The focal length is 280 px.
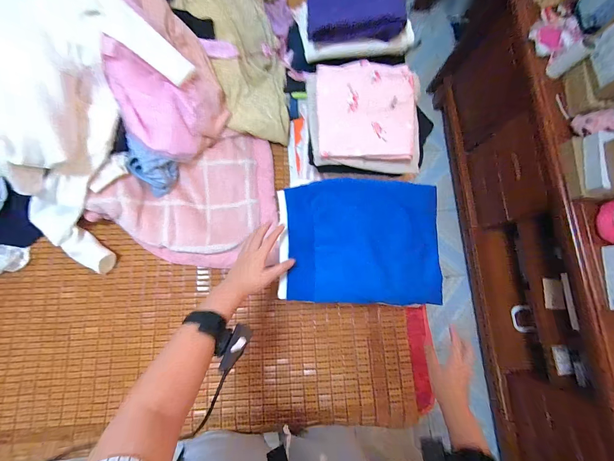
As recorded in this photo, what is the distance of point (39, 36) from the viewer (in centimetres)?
57.4

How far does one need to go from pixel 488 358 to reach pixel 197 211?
4.120ft

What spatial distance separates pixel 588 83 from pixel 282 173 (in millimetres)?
870

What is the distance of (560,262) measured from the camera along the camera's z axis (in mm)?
930

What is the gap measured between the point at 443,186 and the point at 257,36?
105.9 cm

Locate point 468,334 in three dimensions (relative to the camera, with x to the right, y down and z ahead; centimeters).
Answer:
(74.3, 47.9, 130.5)

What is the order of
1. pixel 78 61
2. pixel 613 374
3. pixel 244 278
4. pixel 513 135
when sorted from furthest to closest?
pixel 513 135 → pixel 613 374 → pixel 78 61 → pixel 244 278

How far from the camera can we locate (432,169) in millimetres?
1454

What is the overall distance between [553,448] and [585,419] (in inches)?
7.90

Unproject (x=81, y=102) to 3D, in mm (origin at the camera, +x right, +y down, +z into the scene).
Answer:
(-495, -280, 624)

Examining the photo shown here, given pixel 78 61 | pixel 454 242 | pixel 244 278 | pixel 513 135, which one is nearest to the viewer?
pixel 244 278

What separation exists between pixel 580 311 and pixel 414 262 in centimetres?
58.6

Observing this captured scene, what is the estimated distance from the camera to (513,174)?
1.00m

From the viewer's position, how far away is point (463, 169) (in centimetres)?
126.0

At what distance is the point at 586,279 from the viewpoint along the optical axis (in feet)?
2.46

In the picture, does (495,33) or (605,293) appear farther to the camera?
(495,33)

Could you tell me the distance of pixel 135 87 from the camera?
0.64 meters

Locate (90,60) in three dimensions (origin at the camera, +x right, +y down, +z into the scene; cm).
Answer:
(-47.5, -37.1, 62.1)

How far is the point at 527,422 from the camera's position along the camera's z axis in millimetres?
984

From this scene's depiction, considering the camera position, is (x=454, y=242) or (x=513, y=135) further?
(x=454, y=242)

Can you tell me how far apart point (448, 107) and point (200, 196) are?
4.029 ft

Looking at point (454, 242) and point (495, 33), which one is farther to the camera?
point (454, 242)

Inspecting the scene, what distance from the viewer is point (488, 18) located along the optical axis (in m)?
1.09
